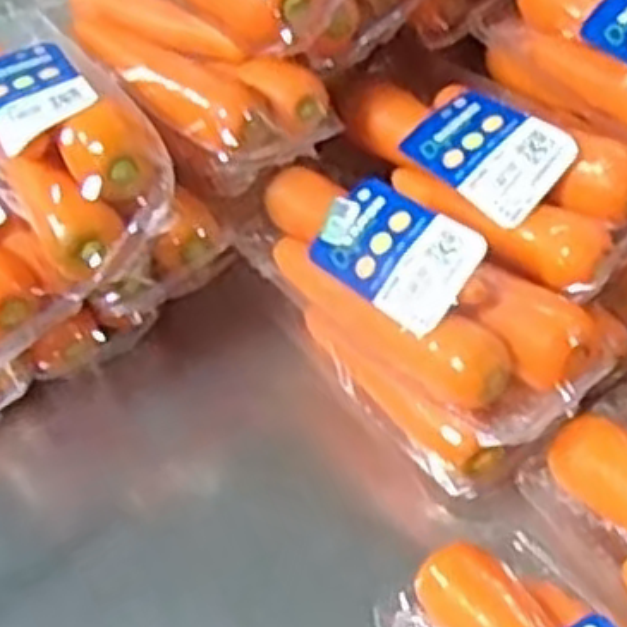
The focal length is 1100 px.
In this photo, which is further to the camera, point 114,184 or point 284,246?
point 284,246

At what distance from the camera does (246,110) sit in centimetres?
64.8

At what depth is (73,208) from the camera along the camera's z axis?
60.1 cm

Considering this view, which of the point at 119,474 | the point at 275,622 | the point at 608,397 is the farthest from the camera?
the point at 119,474

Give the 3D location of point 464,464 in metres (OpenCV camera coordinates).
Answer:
(0.083, 0.083, 0.604)

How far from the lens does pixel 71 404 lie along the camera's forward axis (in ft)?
2.272

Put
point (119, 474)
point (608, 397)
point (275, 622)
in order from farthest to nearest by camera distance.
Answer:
point (119, 474) > point (608, 397) > point (275, 622)

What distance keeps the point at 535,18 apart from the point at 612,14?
66 mm

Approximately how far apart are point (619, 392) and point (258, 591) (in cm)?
23.5

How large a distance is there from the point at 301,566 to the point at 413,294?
0.158 metres

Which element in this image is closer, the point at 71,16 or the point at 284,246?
the point at 284,246

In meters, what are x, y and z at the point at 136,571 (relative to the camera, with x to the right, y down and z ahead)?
(-0.099, 0.144, 0.608)

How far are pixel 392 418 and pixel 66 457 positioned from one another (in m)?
0.211

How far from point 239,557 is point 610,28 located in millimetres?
366

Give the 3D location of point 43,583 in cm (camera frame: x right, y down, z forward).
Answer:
(-15.2, 15.2, 61.1)

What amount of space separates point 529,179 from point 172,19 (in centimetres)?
25.4

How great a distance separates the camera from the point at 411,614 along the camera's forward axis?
0.548 metres

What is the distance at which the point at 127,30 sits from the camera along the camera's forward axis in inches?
28.43

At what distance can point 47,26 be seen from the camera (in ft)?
2.404

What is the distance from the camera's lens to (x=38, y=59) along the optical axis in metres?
0.667

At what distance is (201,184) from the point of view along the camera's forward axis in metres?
0.666

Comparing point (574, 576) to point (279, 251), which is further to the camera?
point (279, 251)

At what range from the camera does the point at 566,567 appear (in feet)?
1.957
